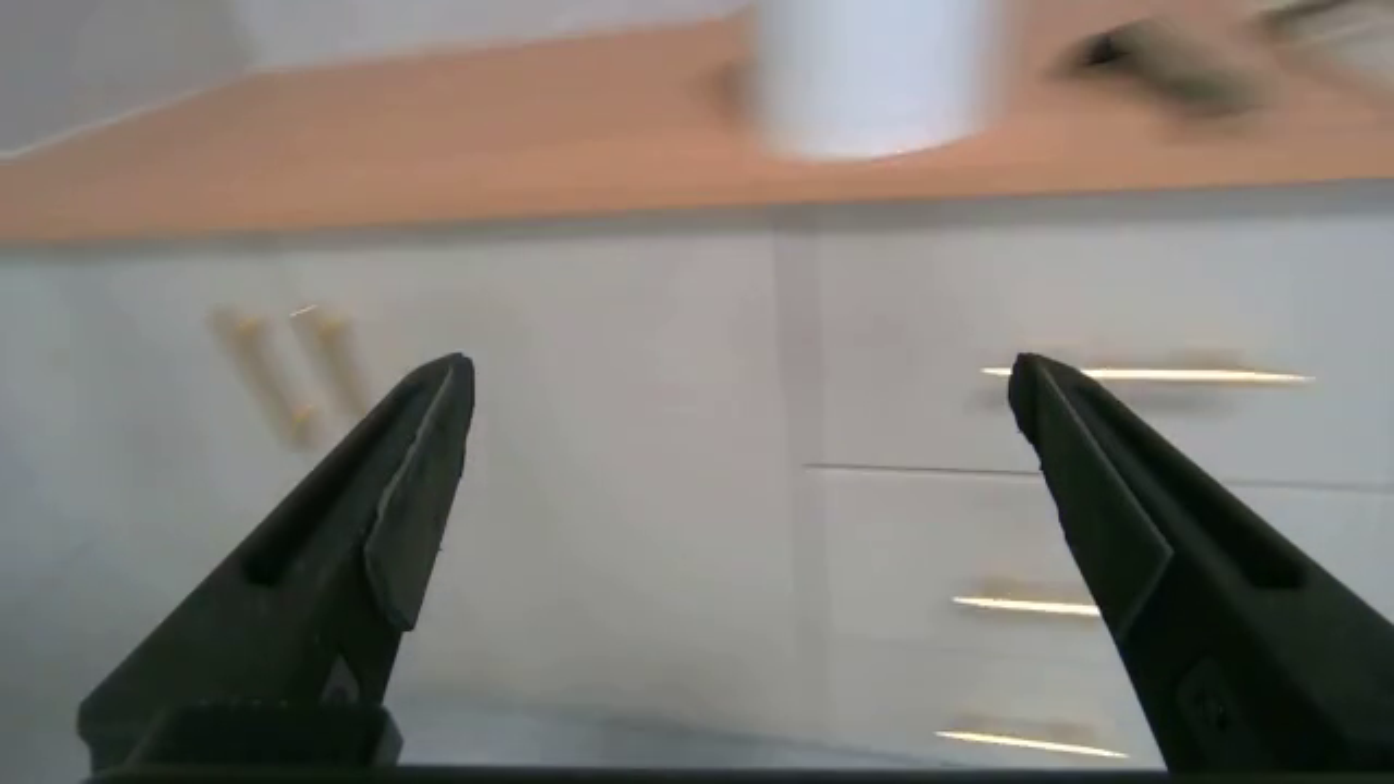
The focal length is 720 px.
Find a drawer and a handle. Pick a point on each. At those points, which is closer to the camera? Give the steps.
Drawer: at (1168, 282), depth ≈ 41.8 cm
Handle: at (240, 329), depth ≈ 58.2 cm
Depths: 41.8 < 58.2
Answer: drawer
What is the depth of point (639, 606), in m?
0.73
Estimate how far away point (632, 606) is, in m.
0.73
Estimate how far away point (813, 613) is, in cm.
67.4
